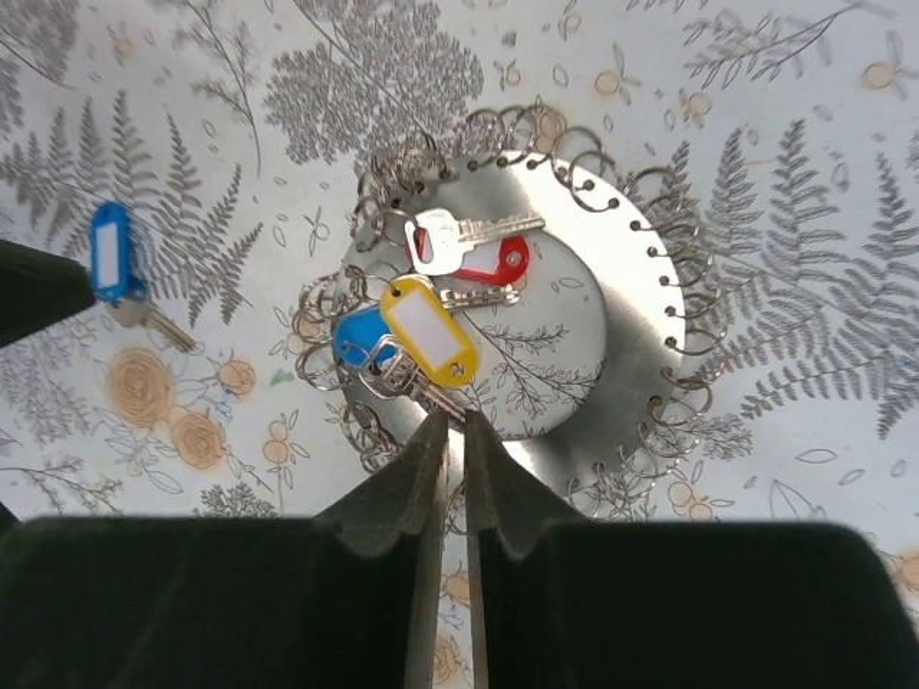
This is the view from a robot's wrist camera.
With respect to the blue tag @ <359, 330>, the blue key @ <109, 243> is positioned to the left in the frame.
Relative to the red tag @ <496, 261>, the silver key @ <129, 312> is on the left in the image.
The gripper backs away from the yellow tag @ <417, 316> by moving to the right.
